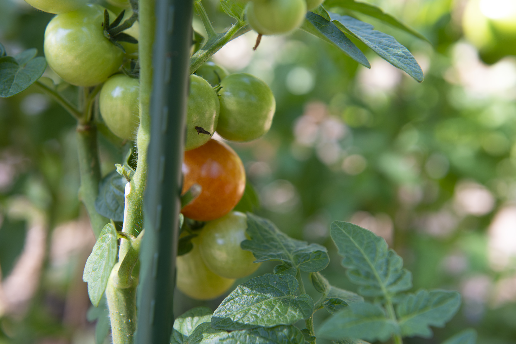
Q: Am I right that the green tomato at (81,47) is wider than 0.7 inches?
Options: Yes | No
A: Yes
